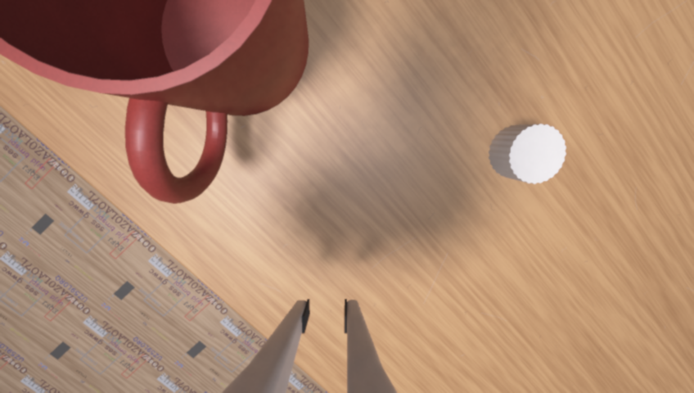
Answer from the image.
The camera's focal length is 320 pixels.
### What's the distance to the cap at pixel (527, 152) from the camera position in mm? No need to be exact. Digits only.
181

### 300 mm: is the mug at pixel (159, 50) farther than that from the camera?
Nope.

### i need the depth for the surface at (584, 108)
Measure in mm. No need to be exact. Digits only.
202

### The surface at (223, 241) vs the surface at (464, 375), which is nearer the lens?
surface at (223, 241)

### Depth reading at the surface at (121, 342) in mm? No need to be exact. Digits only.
910

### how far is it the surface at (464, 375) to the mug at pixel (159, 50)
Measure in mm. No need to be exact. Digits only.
283

